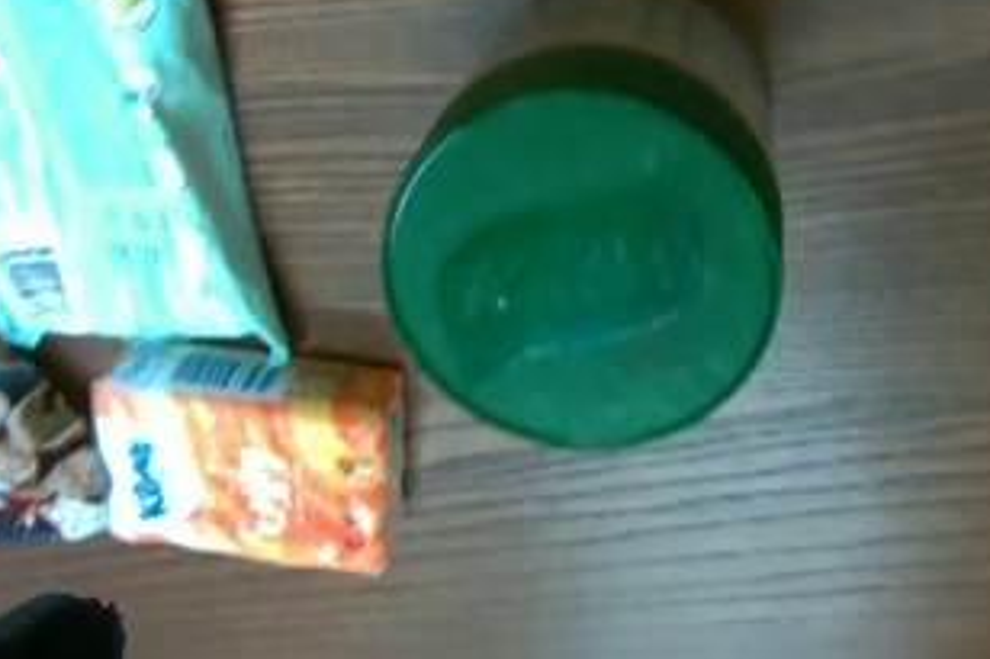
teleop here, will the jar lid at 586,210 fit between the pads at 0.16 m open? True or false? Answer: true
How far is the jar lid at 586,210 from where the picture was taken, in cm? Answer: approximately 16 cm
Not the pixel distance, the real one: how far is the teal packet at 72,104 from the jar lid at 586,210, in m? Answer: approximately 0.13 m
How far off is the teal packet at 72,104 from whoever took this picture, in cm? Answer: approximately 23 cm
